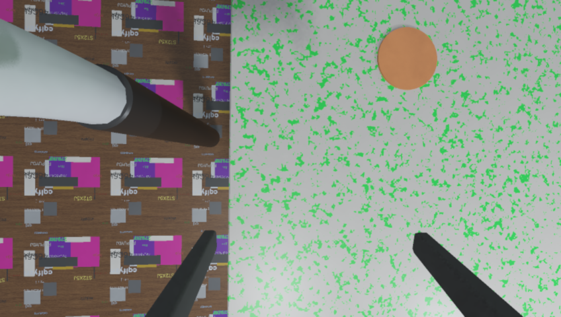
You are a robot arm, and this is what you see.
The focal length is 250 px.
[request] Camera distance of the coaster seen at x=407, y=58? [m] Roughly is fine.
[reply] 0.40 m
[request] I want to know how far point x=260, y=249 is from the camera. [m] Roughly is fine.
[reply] 0.39 m
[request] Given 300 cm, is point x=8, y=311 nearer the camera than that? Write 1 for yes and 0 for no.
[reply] 1
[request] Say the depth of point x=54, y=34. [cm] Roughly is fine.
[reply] 109 cm
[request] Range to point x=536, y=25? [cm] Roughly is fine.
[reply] 42 cm
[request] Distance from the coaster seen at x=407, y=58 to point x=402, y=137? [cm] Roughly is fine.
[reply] 12 cm
